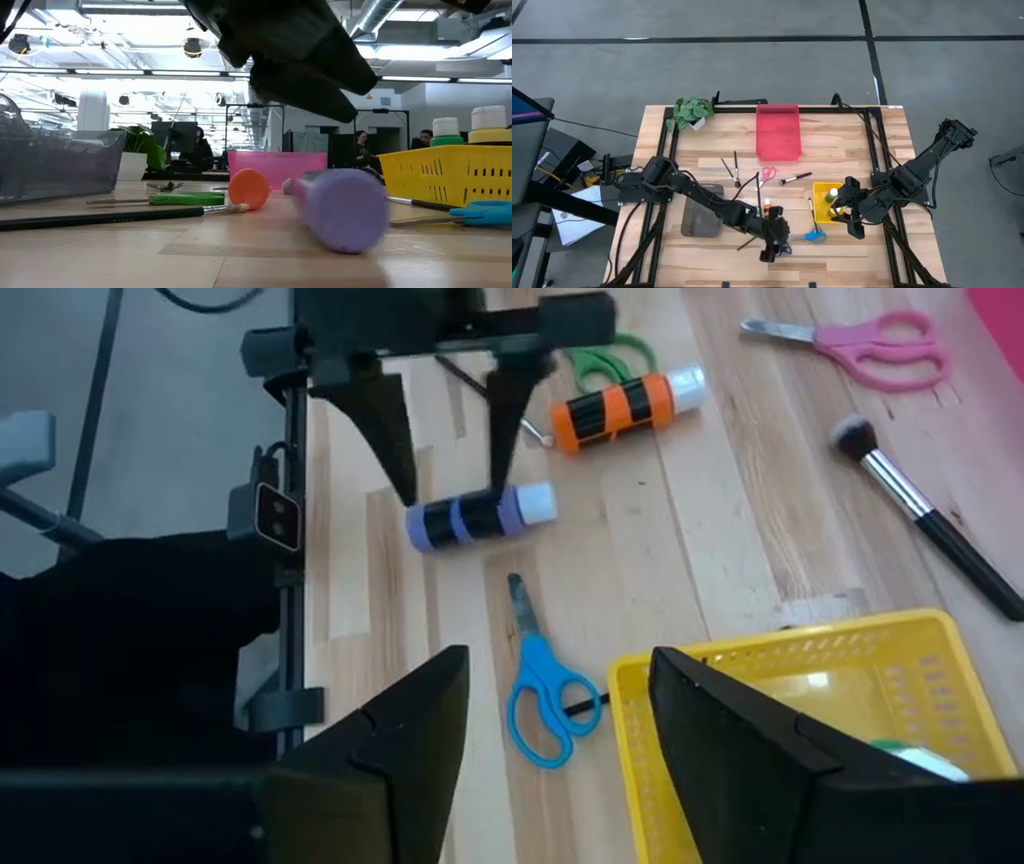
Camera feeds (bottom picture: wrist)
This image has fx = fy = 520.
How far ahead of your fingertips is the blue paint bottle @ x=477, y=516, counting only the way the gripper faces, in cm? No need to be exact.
24 cm

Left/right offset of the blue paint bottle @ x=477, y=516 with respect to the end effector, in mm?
left 34 mm

